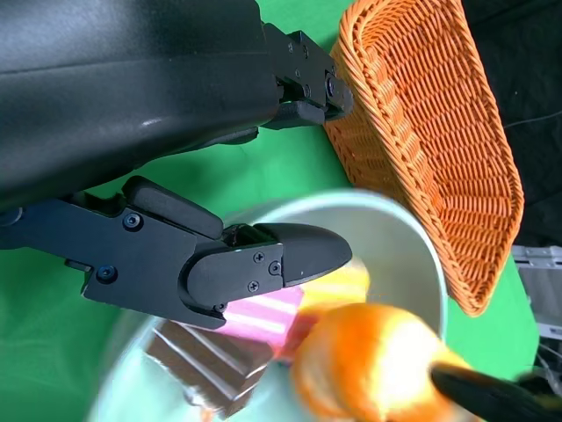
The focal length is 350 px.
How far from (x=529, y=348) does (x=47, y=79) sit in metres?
0.78

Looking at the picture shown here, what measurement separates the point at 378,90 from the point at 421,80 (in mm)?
164

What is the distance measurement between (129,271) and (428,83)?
37.2 centimetres

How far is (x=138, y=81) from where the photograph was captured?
0.07m

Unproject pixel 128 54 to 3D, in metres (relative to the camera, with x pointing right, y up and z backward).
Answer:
(-0.031, 0.031, -0.068)

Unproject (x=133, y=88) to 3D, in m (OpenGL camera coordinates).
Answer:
(-0.031, 0.025, -0.069)

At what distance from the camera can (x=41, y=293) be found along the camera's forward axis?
0.606ft

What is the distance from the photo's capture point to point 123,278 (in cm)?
9.4

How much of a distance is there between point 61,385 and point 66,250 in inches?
5.97

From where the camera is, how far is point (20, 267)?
18.0 cm

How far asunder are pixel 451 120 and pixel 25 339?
1.364 feet

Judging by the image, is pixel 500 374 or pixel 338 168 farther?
pixel 500 374

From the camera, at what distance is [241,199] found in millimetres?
268

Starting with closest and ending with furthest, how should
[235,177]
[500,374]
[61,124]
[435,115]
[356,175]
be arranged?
[61,124]
[235,177]
[356,175]
[435,115]
[500,374]

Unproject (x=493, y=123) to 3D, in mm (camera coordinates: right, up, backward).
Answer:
(221, 95, -366)

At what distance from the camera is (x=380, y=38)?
35.0 centimetres

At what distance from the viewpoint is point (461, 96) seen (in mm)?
364

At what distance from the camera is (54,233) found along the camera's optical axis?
0.08 meters

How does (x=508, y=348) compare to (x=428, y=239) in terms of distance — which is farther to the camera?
(x=508, y=348)

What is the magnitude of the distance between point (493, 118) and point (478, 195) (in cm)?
9.4

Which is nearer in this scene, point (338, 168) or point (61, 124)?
point (61, 124)

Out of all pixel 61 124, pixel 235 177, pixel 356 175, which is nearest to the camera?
pixel 61 124

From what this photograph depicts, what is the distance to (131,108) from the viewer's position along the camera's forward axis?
0.07 metres
